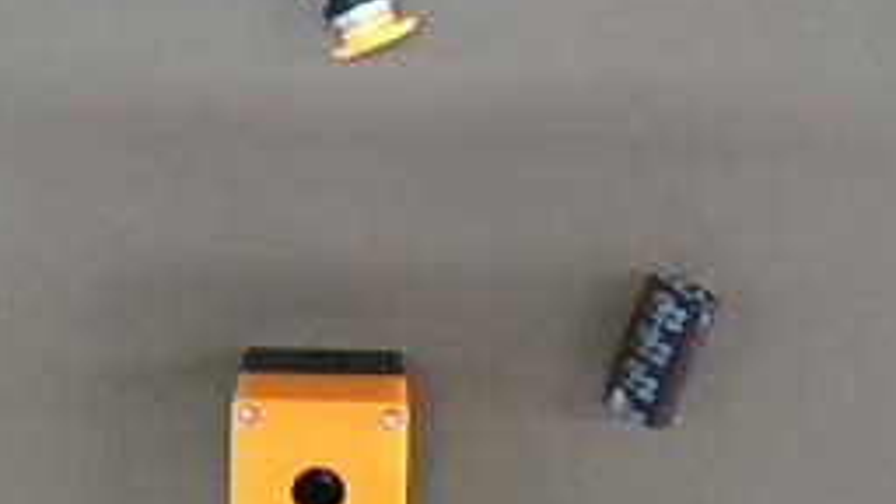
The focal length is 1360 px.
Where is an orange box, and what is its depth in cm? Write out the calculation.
Position in the image: (323, 418)
Endpoints: (232, 467), (407, 467)
Size in the image = 407 − 232 = 175 px
Real size ≈ 7.1 cm
Depth = focal length × real size ÷ size in the image = 1360 × 7.1 ÷ 175 = 55.2 cm
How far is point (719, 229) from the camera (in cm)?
59.7
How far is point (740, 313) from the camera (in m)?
0.602
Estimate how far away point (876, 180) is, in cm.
59.3
